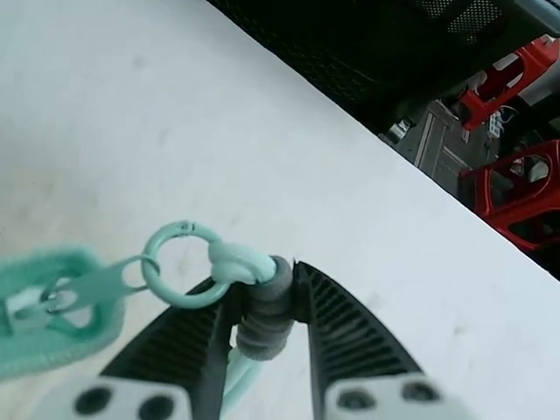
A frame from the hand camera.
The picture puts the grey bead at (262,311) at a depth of 126 millimetres.
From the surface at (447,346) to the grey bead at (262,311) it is 390 millimetres.
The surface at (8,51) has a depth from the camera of 314 millimetres.
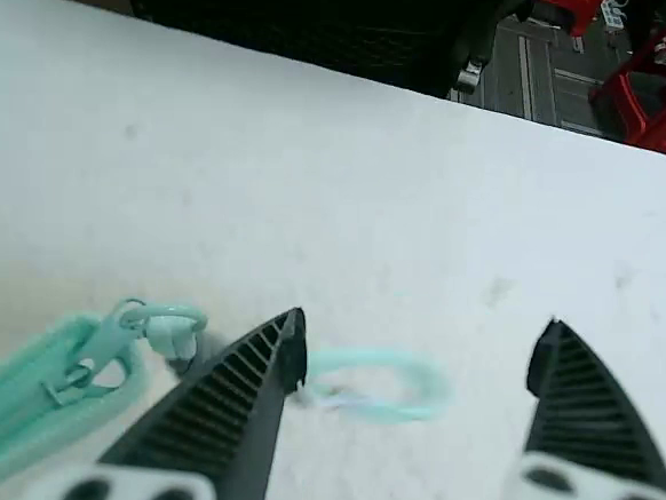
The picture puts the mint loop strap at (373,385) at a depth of 381 millimetres.
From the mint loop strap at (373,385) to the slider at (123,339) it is 176 millimetres.
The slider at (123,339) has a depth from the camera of 348 millimetres.
